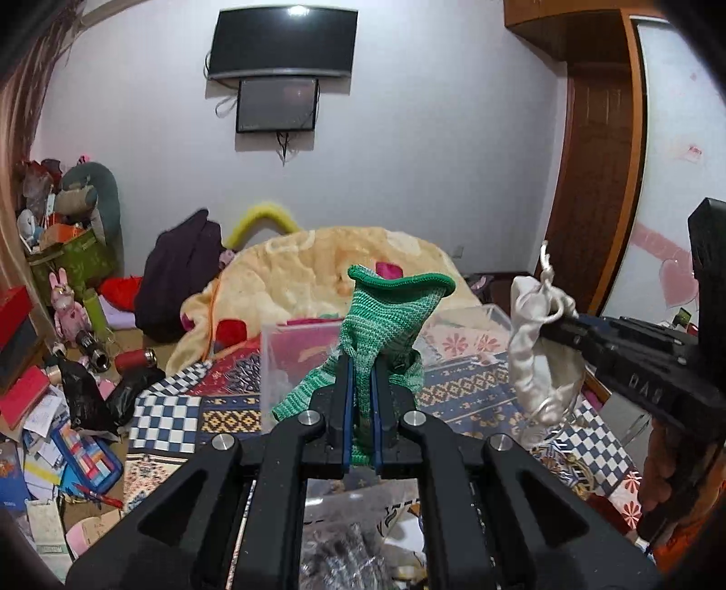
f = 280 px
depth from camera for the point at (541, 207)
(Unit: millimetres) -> 1928 millimetres.
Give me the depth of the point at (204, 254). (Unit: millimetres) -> 718 millimetres.
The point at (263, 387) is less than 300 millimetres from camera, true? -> Yes.
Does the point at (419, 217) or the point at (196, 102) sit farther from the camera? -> The point at (419, 217).
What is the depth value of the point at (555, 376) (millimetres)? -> 139 millimetres.
